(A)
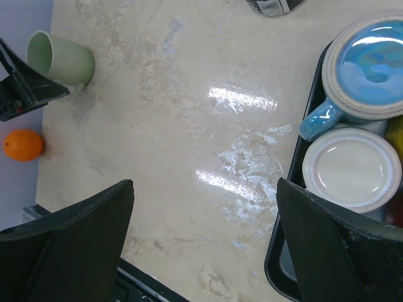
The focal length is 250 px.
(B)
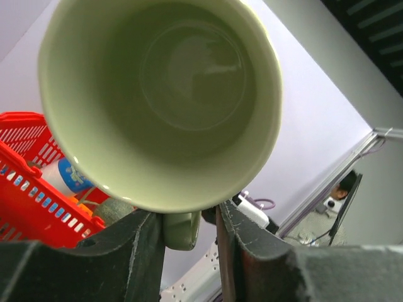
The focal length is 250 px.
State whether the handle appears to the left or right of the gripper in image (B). left
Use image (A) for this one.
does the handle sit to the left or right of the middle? right
